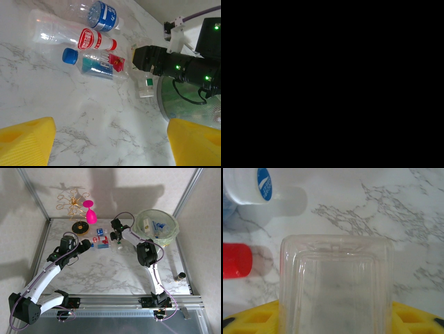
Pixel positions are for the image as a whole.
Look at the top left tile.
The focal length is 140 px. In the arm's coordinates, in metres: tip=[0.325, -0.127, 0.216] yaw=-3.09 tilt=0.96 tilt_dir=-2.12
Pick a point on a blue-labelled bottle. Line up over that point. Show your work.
Blue-labelled bottle: at (102, 15)
Where the gripper would land: (42, 117)
Gap right in the picture: about 0.087 m
Gap up in the picture: about 0.225 m
Picture right, in the arm's axes = (cos(yaw), sin(yaw)) = (cos(-3.09), sin(-3.09)) = (-0.999, -0.052)
Picture up, in the arm's axes = (-sin(yaw), cos(yaw)) = (0.052, -0.999)
Move = gap right * picture right + gap up * picture up = 0.087 * (-0.999, -0.052) + 0.225 * (0.052, -0.999) = (-0.075, -0.229) m
New position = tip + move = (0.325, -0.127) + (-0.075, -0.229) = (0.250, -0.356) m
Length of the move = sqrt((-0.075)^2 + (-0.229)^2) = 0.241 m
Lined up before moving (within 0.02 m)? 0.241 >= 0.02, so no
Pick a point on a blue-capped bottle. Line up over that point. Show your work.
Blue-capped bottle: at (98, 65)
Where the gripper would land: (42, 117)
Gap right in the picture: about 0.085 m
Gap up in the picture: about 0.107 m
Picture right, in the arm's axes = (cos(yaw), sin(yaw)) = (cos(-3.09), sin(-3.09)) = (-0.999, -0.052)
Picture up, in the arm's axes = (-sin(yaw), cos(yaw)) = (0.052, -0.999)
Move = gap right * picture right + gap up * picture up = 0.085 * (-0.999, -0.052) + 0.107 * (0.052, -0.999) = (-0.079, -0.111) m
New position = tip + move = (0.325, -0.127) + (-0.079, -0.111) = (0.246, -0.238) m
Length of the move = sqrt((-0.079)^2 + (-0.111)^2) = 0.136 m
Lined up before moving (within 0.02 m)? 0.136 >= 0.02, so no
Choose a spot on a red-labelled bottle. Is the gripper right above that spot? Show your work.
Red-labelled bottle: at (88, 38)
Where the gripper would land: (42, 117)
Gap right in the picture: about 0.057 m
Gap up in the picture: about 0.160 m
Picture right, in the arm's axes = (cos(yaw), sin(yaw)) = (cos(-3.09), sin(-3.09)) = (-0.999, -0.052)
Picture up, in the arm's axes = (-sin(yaw), cos(yaw)) = (0.052, -0.999)
Move = gap right * picture right + gap up * picture up = 0.057 * (-0.999, -0.052) + 0.160 * (0.052, -0.999) = (-0.049, -0.163) m
New position = tip + move = (0.325, -0.127) + (-0.049, -0.163) = (0.276, -0.290) m
Length of the move = sqrt((-0.049)^2 + (-0.163)^2) = 0.170 m
Lined up (within 0.02 m)? 0.170 >= 0.02, so no
